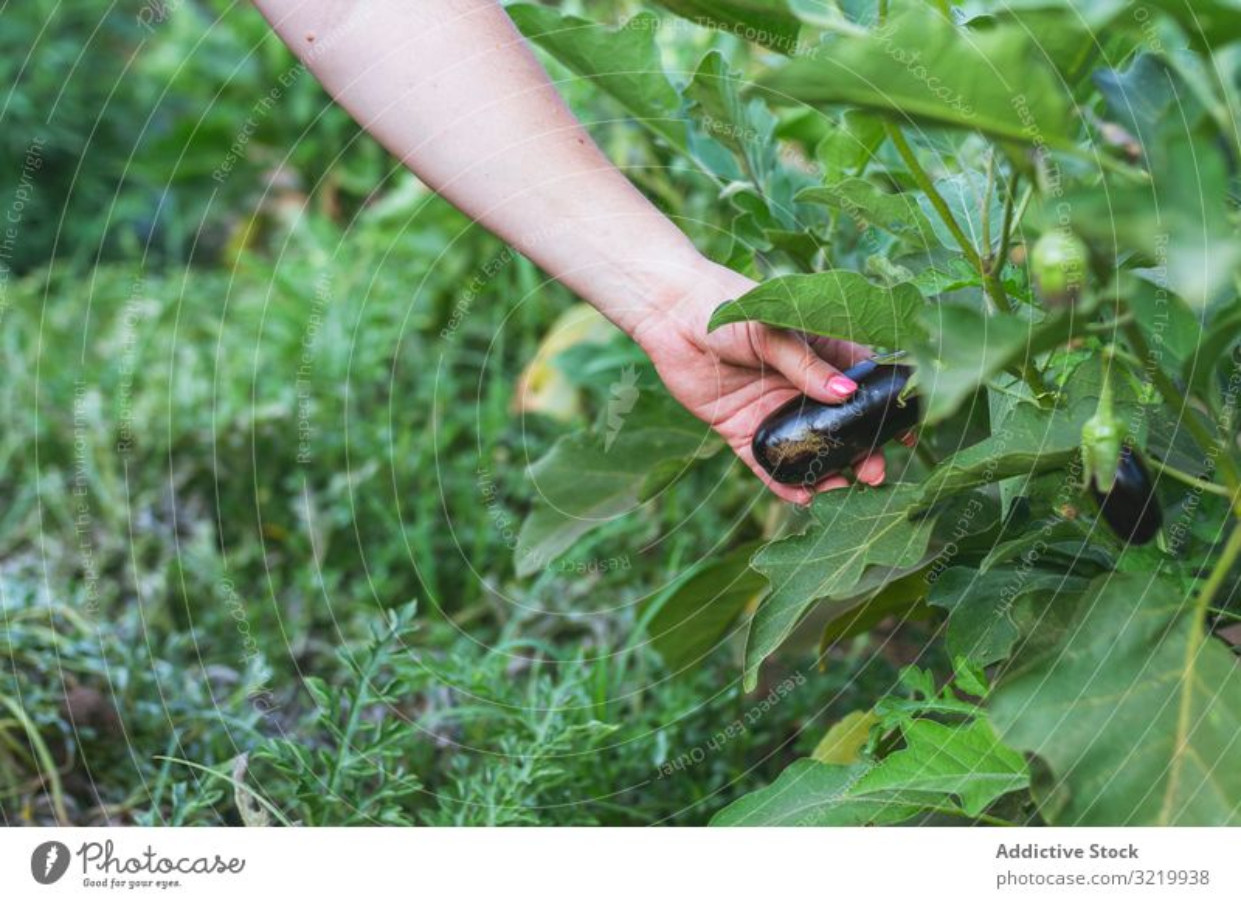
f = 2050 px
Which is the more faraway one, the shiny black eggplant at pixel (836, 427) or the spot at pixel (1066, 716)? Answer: The shiny black eggplant at pixel (836, 427).
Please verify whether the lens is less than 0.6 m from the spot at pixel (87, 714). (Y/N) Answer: N.
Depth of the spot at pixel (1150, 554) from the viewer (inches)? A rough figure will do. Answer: 36 in.
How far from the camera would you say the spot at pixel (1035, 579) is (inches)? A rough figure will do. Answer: 38 in.
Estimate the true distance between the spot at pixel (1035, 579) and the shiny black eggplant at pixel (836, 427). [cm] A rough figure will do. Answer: 12 cm.
